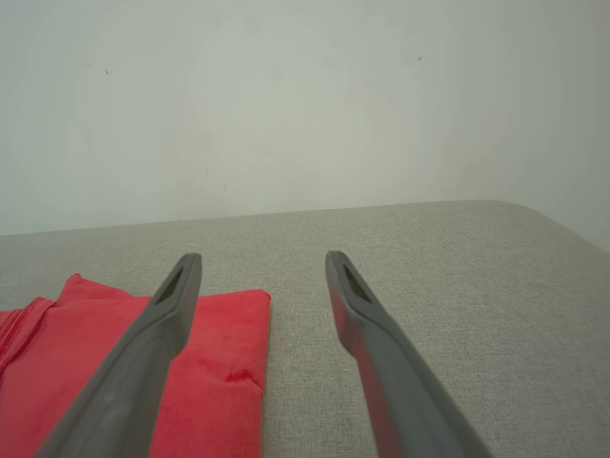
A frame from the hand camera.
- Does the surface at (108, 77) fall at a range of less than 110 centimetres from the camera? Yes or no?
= Yes
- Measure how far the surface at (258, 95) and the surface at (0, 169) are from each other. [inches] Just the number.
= 23.9
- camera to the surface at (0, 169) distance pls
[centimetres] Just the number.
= 63.6
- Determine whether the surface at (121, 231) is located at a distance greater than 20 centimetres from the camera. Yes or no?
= Yes
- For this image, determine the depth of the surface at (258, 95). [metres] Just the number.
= 0.599
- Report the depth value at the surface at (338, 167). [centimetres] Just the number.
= 65.4
